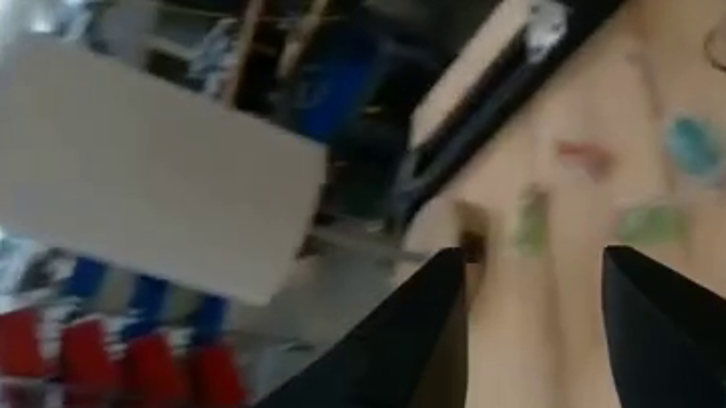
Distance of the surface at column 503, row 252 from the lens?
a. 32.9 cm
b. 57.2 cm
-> b
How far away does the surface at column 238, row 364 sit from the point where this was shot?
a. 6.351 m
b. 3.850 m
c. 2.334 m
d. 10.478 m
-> b
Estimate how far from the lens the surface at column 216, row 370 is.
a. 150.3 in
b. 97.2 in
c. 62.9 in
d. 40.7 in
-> a
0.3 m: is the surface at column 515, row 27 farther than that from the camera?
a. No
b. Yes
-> b
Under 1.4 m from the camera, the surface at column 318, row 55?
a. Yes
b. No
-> b
